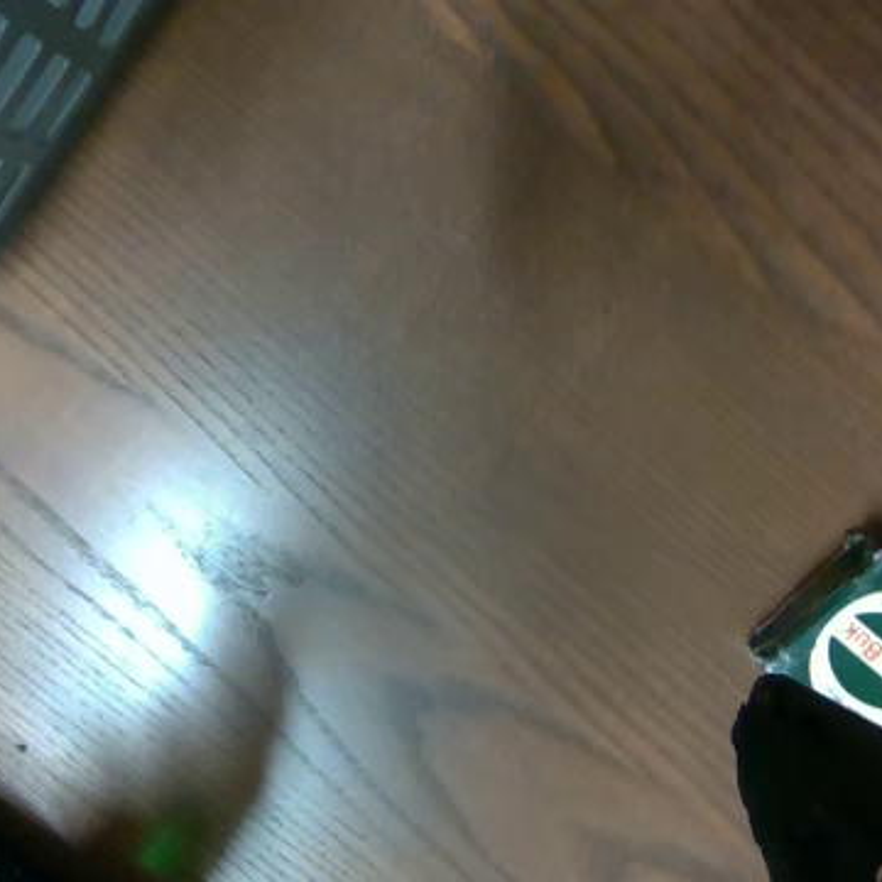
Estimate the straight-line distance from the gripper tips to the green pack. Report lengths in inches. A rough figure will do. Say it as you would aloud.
Eleven inches
